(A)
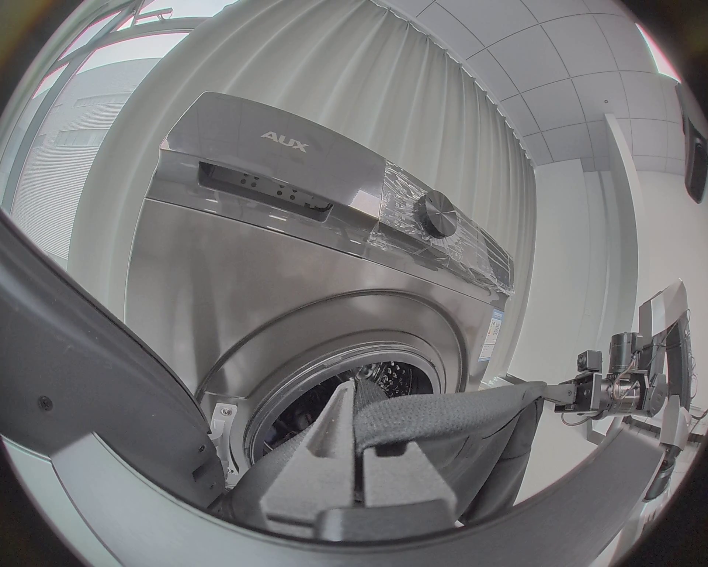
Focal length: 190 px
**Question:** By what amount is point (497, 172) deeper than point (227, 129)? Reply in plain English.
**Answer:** The gap is 43.2 in.

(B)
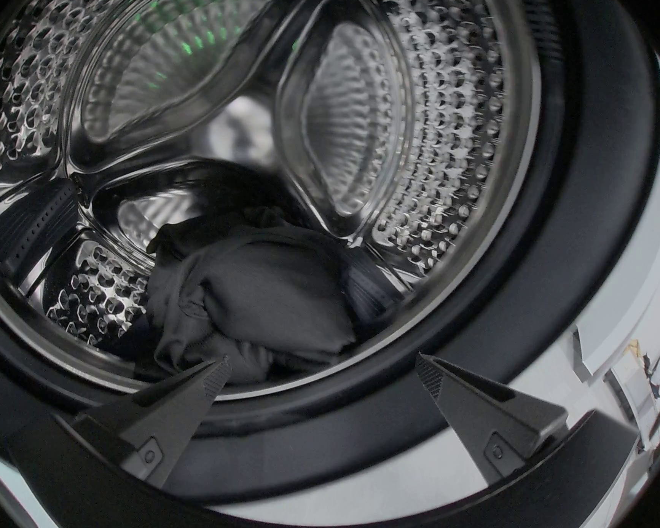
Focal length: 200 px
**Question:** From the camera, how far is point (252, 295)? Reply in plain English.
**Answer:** Roughly 4.7 in.

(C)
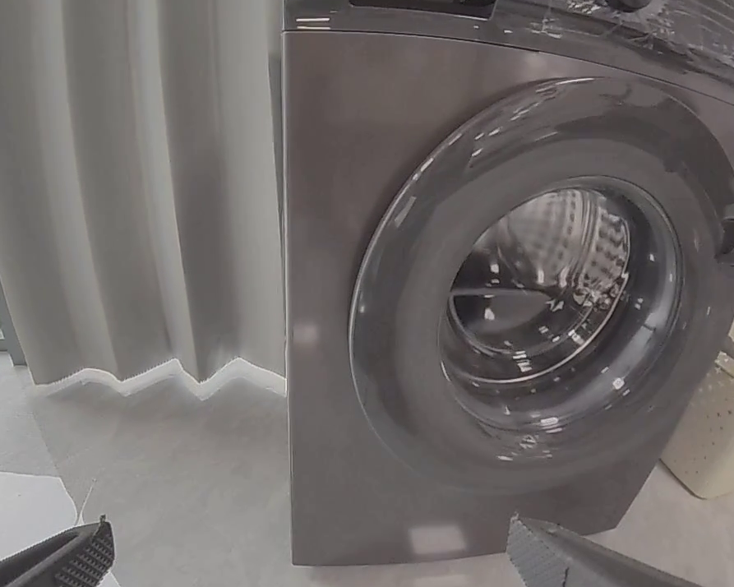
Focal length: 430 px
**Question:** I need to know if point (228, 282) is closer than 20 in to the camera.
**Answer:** no

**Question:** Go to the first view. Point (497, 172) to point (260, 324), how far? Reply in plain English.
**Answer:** roughly 75.0 in

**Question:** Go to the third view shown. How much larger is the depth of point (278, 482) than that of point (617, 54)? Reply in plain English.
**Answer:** Point (278, 482) is farther by 16.6 in.

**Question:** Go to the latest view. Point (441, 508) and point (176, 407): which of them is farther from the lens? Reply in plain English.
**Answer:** I think point (176, 407).

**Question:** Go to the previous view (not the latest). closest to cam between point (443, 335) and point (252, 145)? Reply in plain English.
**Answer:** Point (443, 335) is nearer the lens.

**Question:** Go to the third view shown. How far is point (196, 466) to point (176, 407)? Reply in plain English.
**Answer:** The distance is about 8.2 in.

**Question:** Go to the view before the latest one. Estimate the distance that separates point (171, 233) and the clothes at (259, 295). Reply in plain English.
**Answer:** About 4.6 in, straight-line.

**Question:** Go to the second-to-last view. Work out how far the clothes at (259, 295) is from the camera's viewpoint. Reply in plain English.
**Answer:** Close to 4.8 in.

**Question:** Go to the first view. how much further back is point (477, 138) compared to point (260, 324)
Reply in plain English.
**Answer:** 35.3 in, approximately.

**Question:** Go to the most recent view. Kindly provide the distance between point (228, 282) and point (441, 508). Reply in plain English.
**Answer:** My estimate is 26.3 in.

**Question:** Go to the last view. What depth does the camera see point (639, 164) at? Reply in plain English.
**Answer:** Approximately 15.5 in.

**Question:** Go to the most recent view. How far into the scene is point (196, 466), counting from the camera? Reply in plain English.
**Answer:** Point (196, 466) sits about 30.1 in away.

